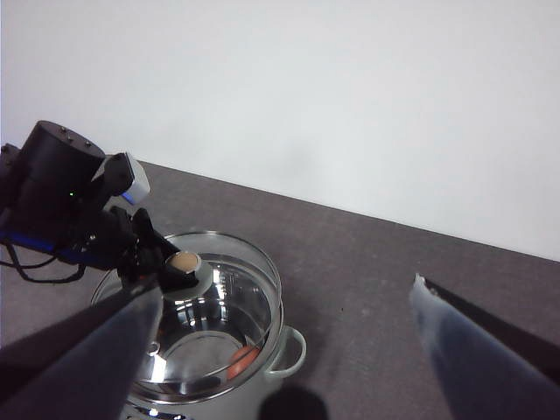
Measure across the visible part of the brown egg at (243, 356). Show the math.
Physical span ≈ 4.8 cm
Edge pixels: (226, 374), (253, 347)
Span in the image = √((253 − 226)² + (374 − 347)²) = 38 px
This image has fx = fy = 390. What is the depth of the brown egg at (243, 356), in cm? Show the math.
Depth = focal length × physical span / span in the image = 390 × 4.8 / 38 = 49.3 cm
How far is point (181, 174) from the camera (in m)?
1.05
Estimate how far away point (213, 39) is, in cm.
83.0
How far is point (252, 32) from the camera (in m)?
0.79
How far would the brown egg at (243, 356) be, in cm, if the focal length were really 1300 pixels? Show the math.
Depth = focal length × physical span / span in the image = 1300 × 4.8 / 38 = 164.2 cm
